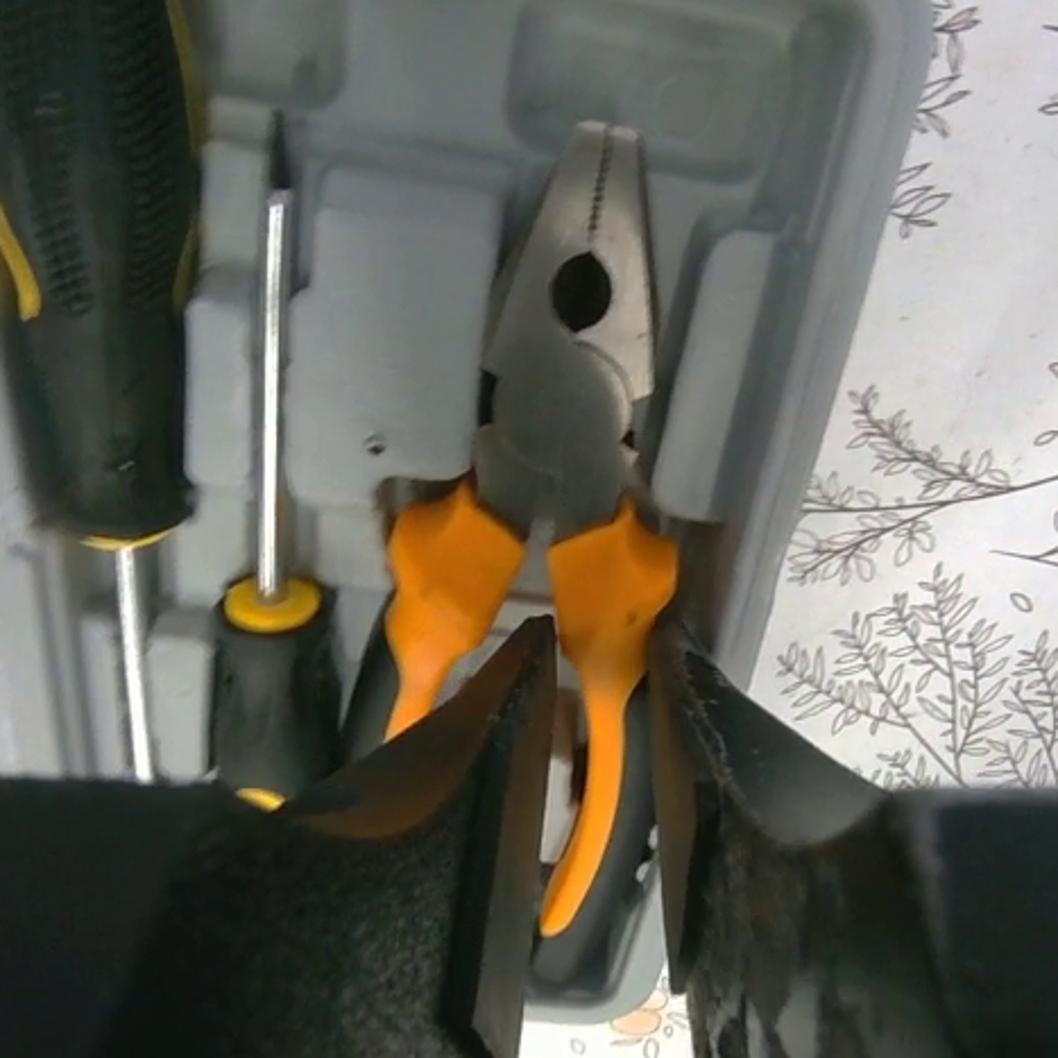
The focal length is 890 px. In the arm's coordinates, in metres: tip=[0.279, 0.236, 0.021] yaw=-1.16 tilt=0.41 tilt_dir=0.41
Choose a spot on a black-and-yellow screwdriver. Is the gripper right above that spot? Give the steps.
Black-and-yellow screwdriver: pixel (75, 62)
Going straight down, the gripper lands at: (599, 637)
Error right in the image ≈ -0.061 m
Error up in the image ≈ 0.086 m
Image right, in the arm's axes = (cos(yaw), sin(yaw)) = (cos(-1.16), sin(-1.16)) = (0.399, -0.917)
Image up, in the arm's axes = (-sin(yaw), cos(yaw)) = (0.917, 0.399)
Move = error right × image right + error up × image up = -0.061 × (0.399, -0.917) + 0.086 × (0.917, 0.399) = (0.055, 0.090) m
Target = tip + move = (0.279, 0.236) + (0.055, 0.090) = (0.334, 0.326) m
Distance to move = √(0.055² + 0.090²) = 0.105 m
Lined up (within 0.02 m)? 0.105 ≥ 0.02, so no
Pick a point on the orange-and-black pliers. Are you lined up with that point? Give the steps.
Orange-and-black pliers: pixel (574, 318)
Going straight down, the gripper lands at: (599, 637)
Error right in the image ≈ -0.003 m
Error up in the image ≈ 0.054 m
Image right, in the arm's axes = (cos(yaw), sin(yaw)) = (cos(-1.16), sin(-1.16)) = (0.399, -0.917)
Image up, in the arm's axes = (-sin(yaw), cos(yaw)) = (0.917, 0.399)
Move = error right × image right + error up × image up = -0.003 × (0.399, -0.917) + 0.054 × (0.917, 0.399) = (0.048, 0.024) m
Target = tip + move = (0.279, 0.236) + (0.048, 0.024) = (0.327, 0.260) m
Distance to move = √(0.048² + 0.024²) = 0.054 m
Lined up (within 0.02 m)? 0.054 ≥ 0.02, so no
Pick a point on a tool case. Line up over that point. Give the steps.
Tool case: pixel (431, 91)
Going straight down, the gripper lands at: (599, 637)
Error right in the image ≈ -0.024 m
Error up in the image ≈ 0.083 m
Image right, in the arm's axes = (cos(yaw), sin(yaw)) = (cos(-1.16), sin(-1.16)) = (0.399, -0.917)
Image up, in the arm's axes = (-sin(yaw), cos(yaw)) = (0.917, 0.399)
Move = error right × image right + error up × image up = -0.024 × (0.399, -0.917) + 0.083 × (0.917, 0.399) = (0.067, 0.055) m
Target = tip + move = (0.279, 0.236) + (0.067, 0.055) = (0.346, 0.291) m
Distance to move = √(0.067² + 0.055²) = 0.087 m
Lined up already (within 0.02 m)? 0.087 ≥ 0.02, so no
